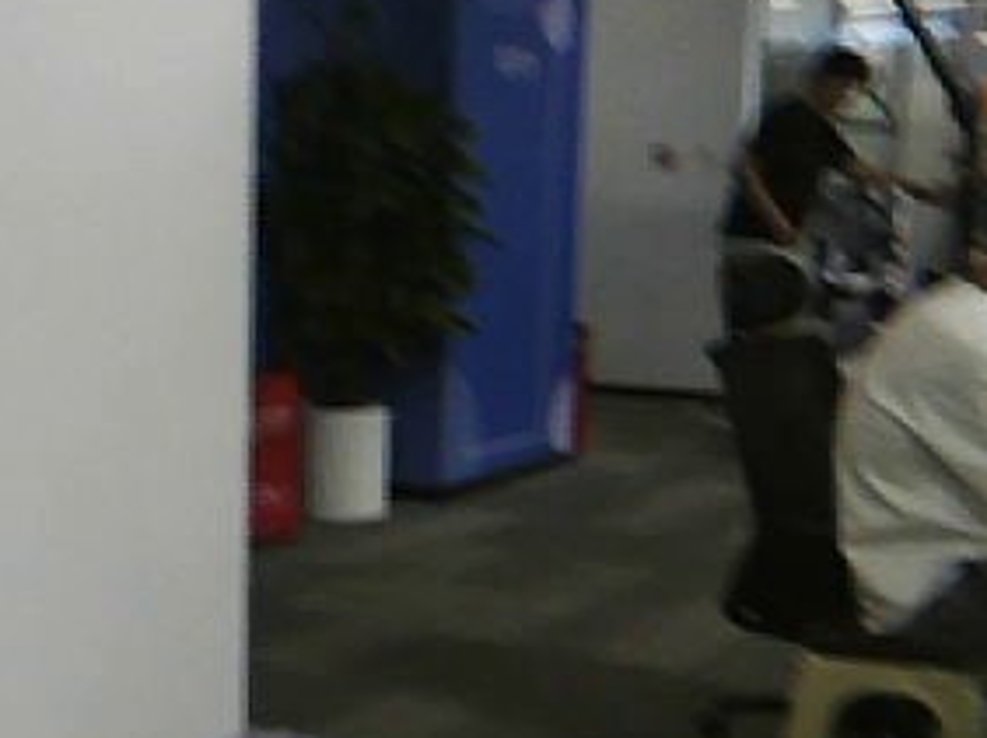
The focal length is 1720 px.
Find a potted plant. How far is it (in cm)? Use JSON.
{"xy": [369, 218], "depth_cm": 588.7}
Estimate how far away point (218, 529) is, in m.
1.40
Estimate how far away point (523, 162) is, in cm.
649.7
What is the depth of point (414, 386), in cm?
631.5
